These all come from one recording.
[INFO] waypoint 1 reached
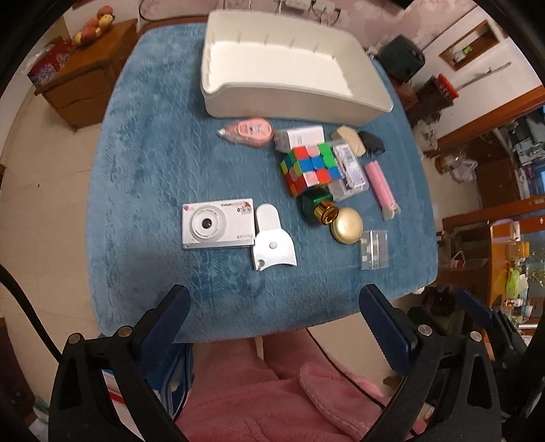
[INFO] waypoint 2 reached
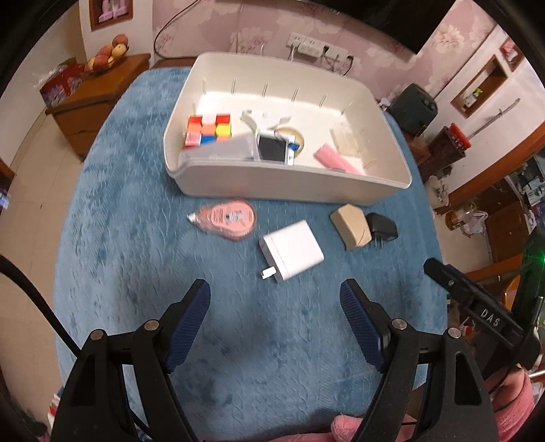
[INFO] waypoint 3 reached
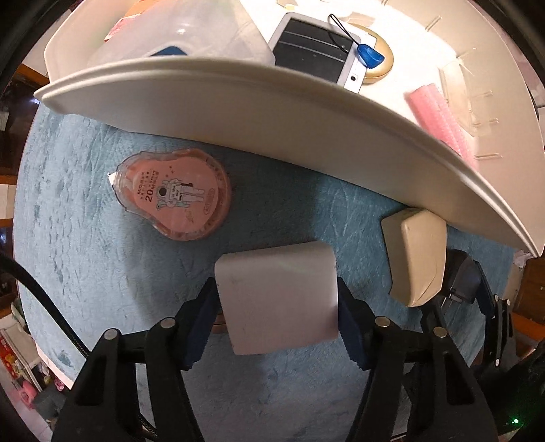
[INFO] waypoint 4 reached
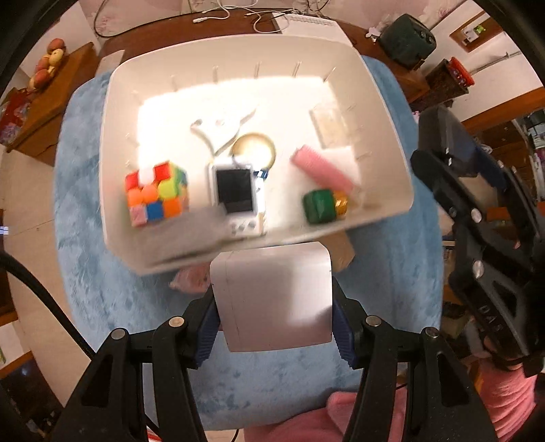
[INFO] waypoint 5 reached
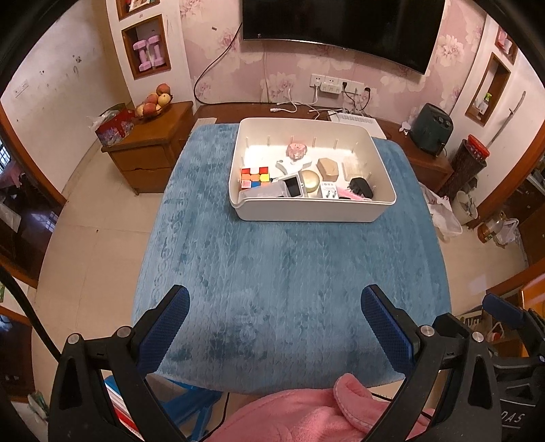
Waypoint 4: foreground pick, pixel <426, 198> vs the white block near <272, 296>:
The white block near <272, 296>.
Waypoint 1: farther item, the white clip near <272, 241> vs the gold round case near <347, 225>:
The gold round case.
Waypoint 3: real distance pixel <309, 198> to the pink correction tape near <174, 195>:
72 mm.
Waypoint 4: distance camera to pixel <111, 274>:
201 mm.
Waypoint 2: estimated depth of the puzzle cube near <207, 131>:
215 mm.
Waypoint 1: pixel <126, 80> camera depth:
221 mm.
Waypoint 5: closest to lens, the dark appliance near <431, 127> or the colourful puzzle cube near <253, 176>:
The colourful puzzle cube.
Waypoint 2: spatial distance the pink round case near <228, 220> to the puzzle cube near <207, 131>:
106 mm.
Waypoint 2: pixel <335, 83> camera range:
310 mm.
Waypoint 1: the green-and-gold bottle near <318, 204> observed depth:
243 mm.
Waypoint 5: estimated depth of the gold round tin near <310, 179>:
434 mm.
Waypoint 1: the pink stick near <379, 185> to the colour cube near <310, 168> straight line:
140 mm.
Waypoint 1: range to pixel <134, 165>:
219 mm.
